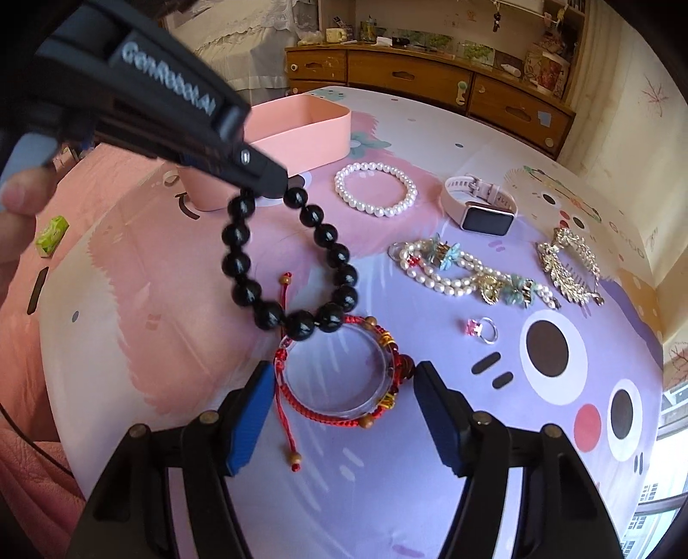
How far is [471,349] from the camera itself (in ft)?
0.442

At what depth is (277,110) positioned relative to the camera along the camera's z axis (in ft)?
0.863

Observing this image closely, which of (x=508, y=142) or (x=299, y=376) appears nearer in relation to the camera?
(x=299, y=376)

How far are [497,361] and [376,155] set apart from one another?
0.224 metres

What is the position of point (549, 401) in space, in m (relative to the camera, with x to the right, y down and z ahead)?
(0.123, 0.063, 0.113)

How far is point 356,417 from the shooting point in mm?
115

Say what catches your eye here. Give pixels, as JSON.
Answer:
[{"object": "red cord bracelet", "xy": [339, 374]}]

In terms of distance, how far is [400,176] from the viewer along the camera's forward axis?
214 millimetres

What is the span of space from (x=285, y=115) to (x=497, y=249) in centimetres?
29.3

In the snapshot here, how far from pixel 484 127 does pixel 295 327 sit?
1.416 ft

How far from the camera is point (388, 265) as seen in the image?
0.167 m

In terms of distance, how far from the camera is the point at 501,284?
152 mm

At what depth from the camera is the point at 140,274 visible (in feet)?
0.561

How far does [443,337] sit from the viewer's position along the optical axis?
139 mm

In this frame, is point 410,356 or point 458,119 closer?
point 410,356

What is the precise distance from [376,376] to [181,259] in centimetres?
16.6

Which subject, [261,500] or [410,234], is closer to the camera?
[261,500]

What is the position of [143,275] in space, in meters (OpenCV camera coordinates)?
(-0.166, -0.017, 0.170)
